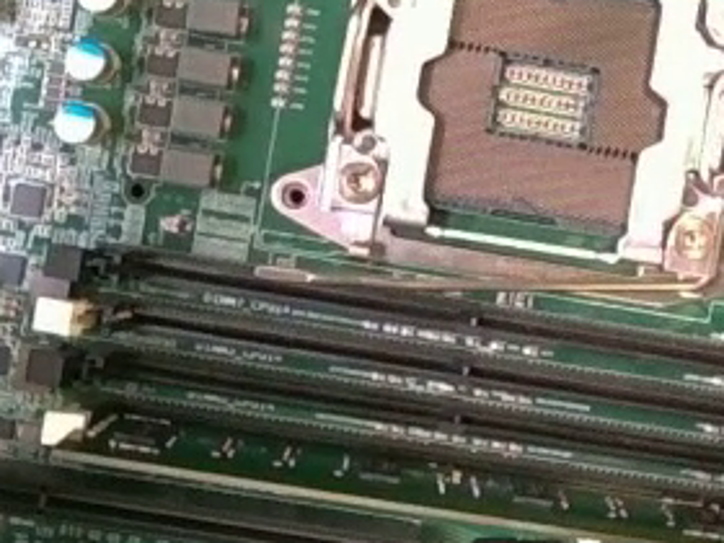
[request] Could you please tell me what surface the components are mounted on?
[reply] A green circuit board
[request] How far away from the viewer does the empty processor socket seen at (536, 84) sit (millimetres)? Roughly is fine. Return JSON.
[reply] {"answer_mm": 210}
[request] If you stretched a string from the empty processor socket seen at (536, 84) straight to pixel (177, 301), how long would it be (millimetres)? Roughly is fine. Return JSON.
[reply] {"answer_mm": 87}
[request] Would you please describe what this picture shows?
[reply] It is a close-up of a green computer motherboard, with a metal-framed processor socket at the upper right, long dark memory slots below it, and small electronic components at the left.
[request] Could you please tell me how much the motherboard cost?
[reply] Sorry, I can't tell its price from the photo.
